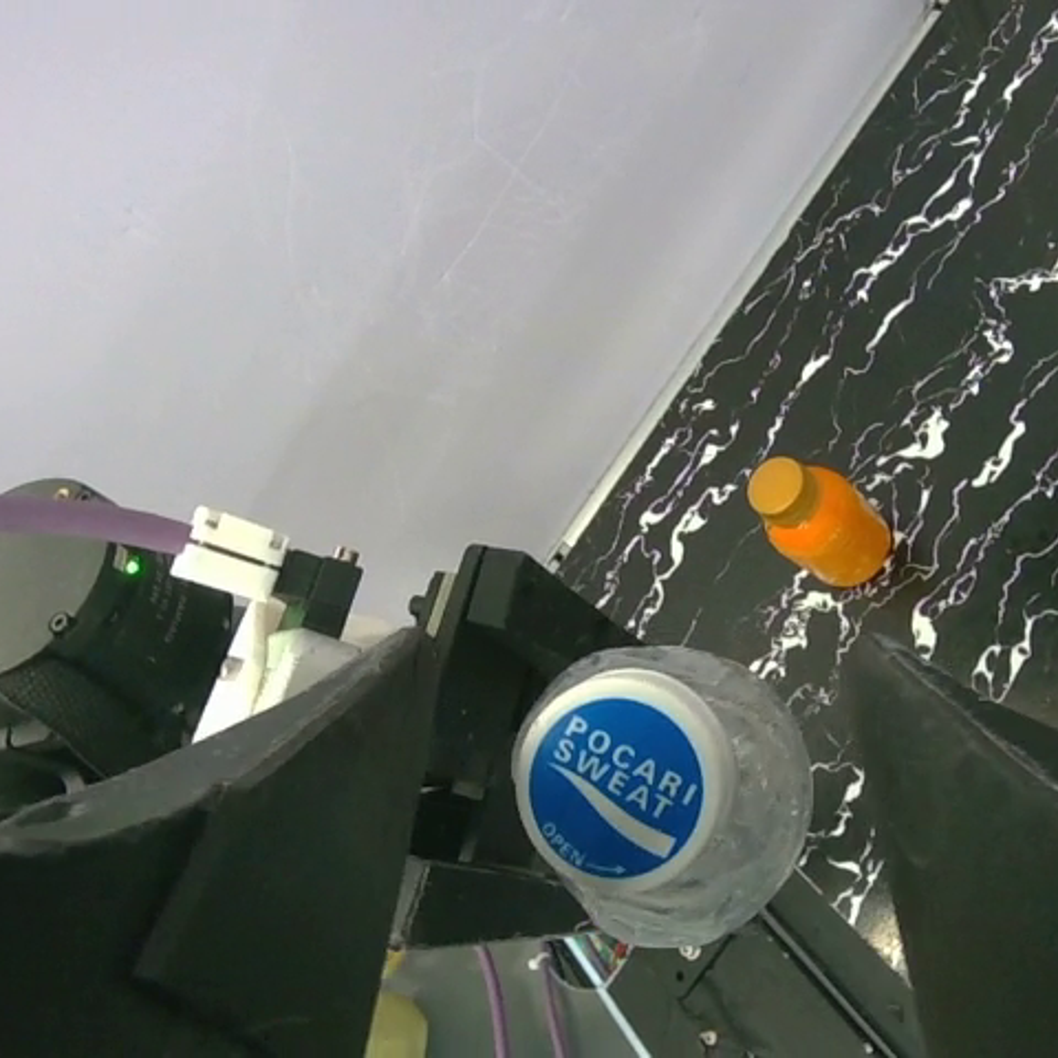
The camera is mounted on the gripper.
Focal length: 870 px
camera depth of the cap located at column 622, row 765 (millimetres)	117
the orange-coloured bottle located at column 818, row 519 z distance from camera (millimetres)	540
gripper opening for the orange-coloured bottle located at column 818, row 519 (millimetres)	62
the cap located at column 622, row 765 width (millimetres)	30
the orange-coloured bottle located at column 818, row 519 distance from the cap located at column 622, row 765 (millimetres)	440
